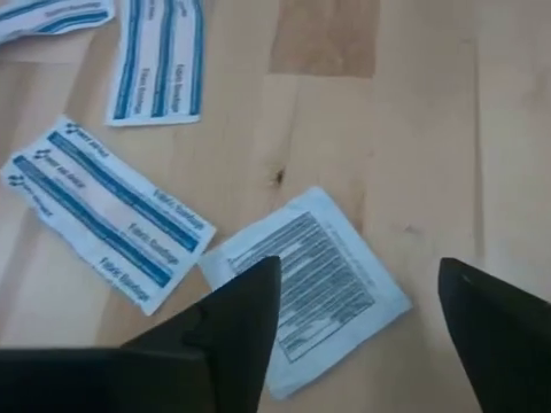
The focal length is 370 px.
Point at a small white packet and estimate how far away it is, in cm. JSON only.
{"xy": [134, 233], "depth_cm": 13.5}
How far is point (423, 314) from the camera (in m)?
0.122
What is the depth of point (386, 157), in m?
0.141
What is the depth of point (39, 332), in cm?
12.6
